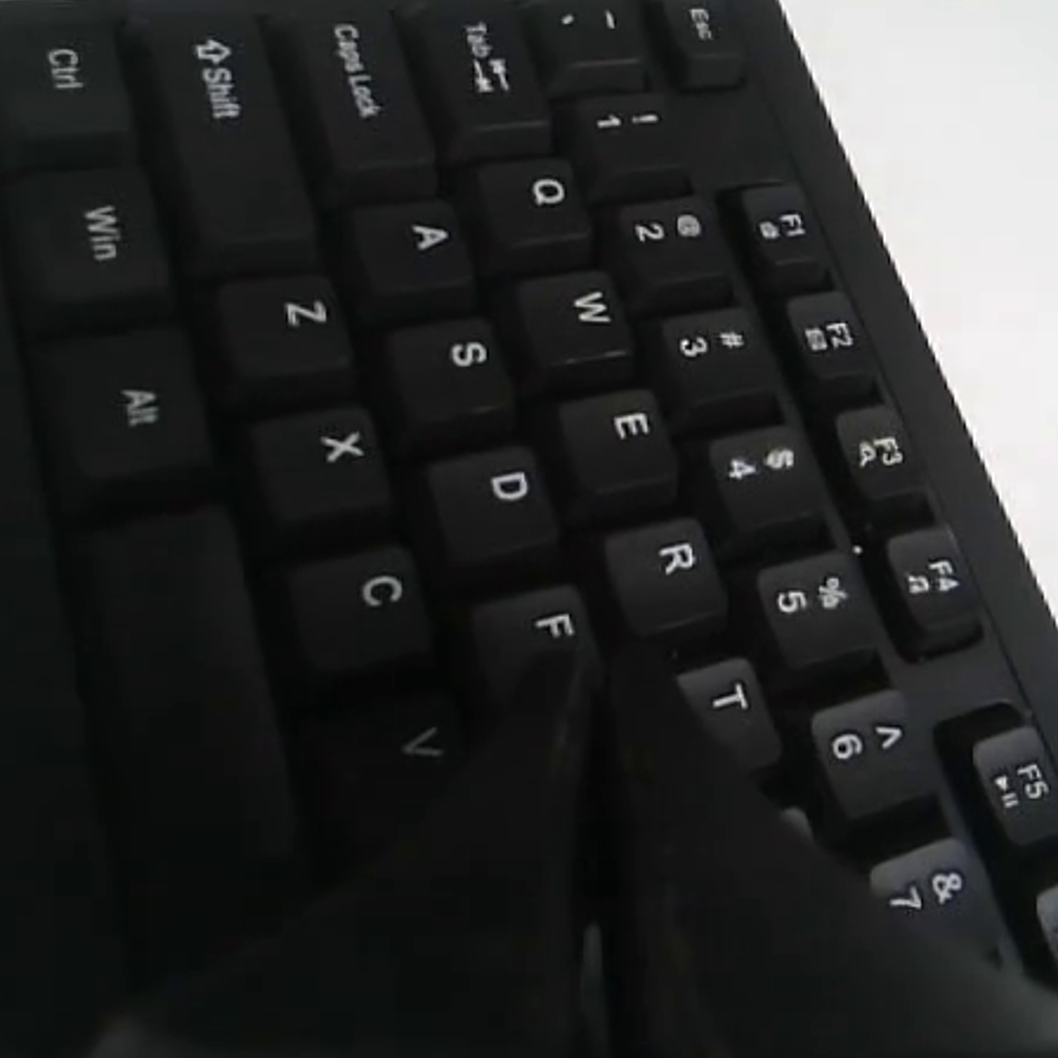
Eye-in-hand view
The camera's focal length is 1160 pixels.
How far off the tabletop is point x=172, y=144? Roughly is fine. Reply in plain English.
Measured up from the tabletop, point x=172, y=144 is at 2 centimetres.
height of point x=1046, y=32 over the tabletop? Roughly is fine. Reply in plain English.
Measured up from the tabletop, point x=1046, y=32 is at 0 centimetres.
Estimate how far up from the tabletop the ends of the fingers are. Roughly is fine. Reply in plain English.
The fingertips are 4 centimetres off the tabletop.
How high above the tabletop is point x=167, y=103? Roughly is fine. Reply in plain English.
Relative to the tabletop, the height of point x=167, y=103 is 2 centimetres.
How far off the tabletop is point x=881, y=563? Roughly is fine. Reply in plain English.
Relative to the tabletop, the height of point x=881, y=563 is 2 centimetres.
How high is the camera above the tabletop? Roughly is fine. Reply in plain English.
The lens's height over the tabletop is 15 centimetres.
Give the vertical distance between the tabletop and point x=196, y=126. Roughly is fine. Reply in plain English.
Measured up from the tabletop, point x=196, y=126 is at 2 centimetres.
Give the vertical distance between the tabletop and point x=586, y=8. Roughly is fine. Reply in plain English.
Measured up from the tabletop, point x=586, y=8 is at 2 centimetres.
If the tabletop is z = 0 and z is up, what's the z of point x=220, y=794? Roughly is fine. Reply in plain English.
Relative to the tabletop, the height of point x=220, y=794 is 2 centimetres.
